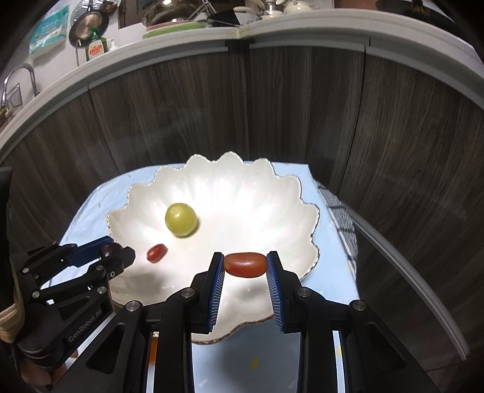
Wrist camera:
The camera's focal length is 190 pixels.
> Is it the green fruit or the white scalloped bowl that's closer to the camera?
That would be the green fruit.
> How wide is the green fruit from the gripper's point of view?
Roughly 48 millimeters.
